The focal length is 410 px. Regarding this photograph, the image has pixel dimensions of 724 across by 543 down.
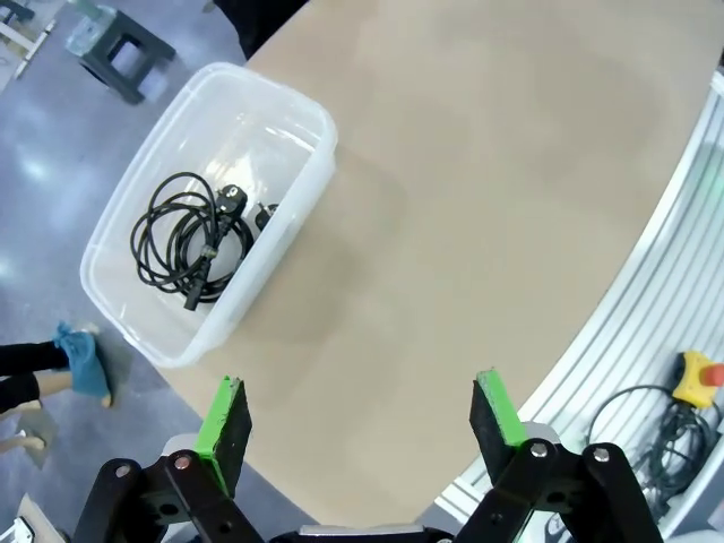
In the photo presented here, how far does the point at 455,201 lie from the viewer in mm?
489

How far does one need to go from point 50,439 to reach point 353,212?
2143mm

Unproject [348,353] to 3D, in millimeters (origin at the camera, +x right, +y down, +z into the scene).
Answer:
(-14, 89, 492)

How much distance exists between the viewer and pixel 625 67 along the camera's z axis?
46.7cm

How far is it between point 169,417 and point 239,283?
1391 mm

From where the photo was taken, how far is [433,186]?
0.495 meters

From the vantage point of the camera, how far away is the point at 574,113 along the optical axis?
0.474 meters

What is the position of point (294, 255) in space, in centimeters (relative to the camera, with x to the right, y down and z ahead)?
(-8.3, -3.1, 51.4)

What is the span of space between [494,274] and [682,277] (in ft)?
1.349

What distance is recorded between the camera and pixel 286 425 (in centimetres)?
49.5

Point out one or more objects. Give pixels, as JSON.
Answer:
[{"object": "clear plastic bin", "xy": [319, 127]}]

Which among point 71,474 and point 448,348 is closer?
point 448,348

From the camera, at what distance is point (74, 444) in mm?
1559

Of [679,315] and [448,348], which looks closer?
[448,348]

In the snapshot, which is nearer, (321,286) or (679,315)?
(321,286)

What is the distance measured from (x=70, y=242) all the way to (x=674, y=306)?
2243mm

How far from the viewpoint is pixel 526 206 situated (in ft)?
1.559

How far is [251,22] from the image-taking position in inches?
34.35
